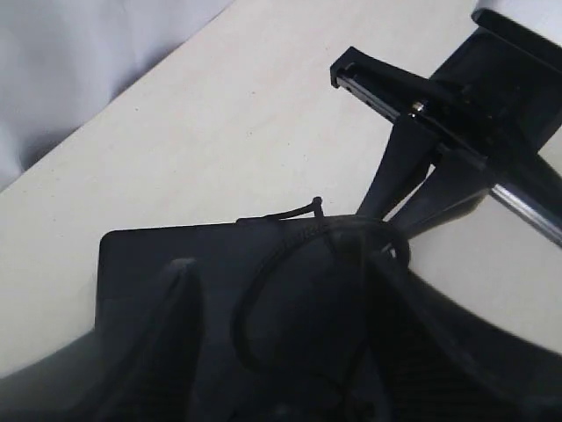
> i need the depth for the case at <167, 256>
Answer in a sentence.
The distance between the lens and the case at <167, 256> is 37.0 cm.
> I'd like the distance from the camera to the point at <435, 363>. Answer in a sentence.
By my estimate, the point at <435, 363> is 7.1 cm from the camera.
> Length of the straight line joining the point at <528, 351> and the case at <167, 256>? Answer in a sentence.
In the real scene, the point at <528, 351> and the case at <167, 256> are separated by 33.2 cm, point to point.
